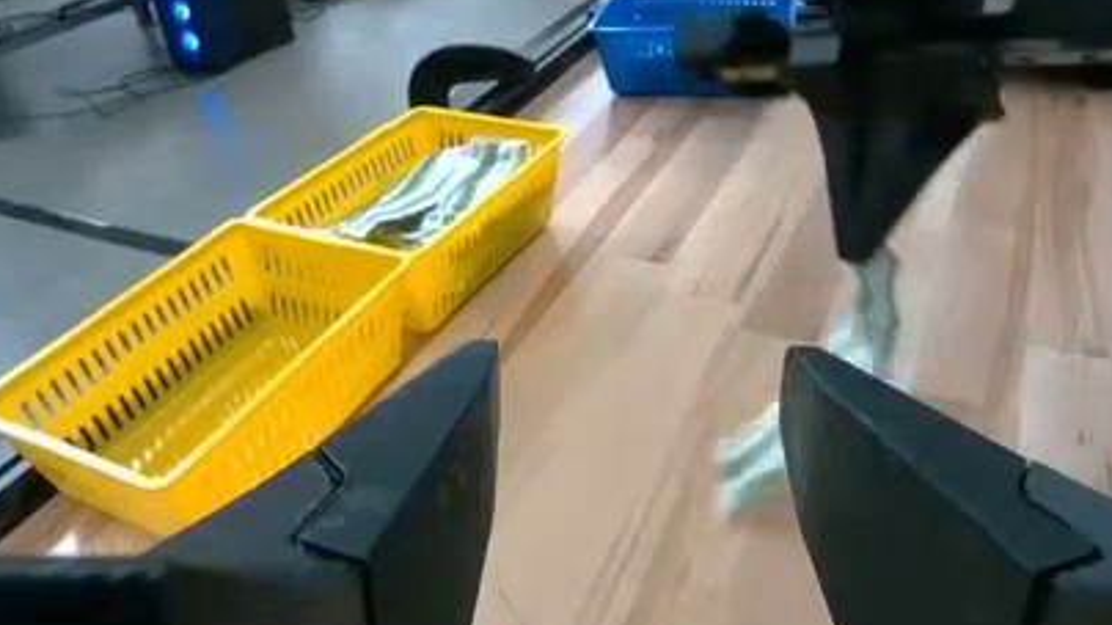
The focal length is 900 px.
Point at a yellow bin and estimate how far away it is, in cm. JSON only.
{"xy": [183, 397], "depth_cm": 42.2}
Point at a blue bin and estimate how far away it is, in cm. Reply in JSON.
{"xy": [639, 6], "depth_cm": 74.6}
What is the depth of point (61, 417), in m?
0.376
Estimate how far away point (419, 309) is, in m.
0.439
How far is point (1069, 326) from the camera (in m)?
0.418
